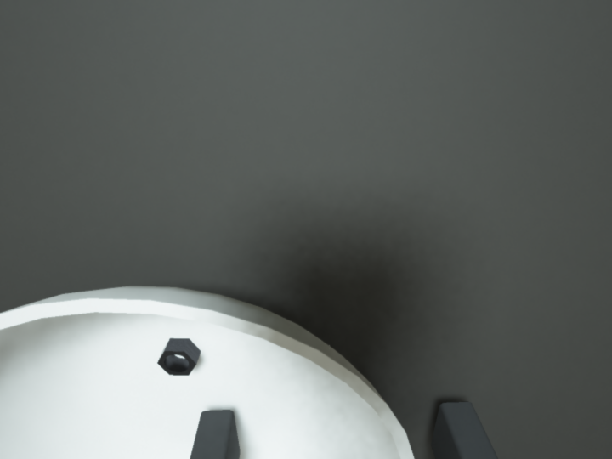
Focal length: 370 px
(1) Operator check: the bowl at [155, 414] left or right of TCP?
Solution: left
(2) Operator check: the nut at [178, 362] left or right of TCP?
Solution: left
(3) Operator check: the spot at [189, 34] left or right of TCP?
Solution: left
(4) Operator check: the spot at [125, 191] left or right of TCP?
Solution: left
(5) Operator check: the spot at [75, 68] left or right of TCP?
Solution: left
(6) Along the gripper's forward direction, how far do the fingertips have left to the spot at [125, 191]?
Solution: 0.7 centimetres
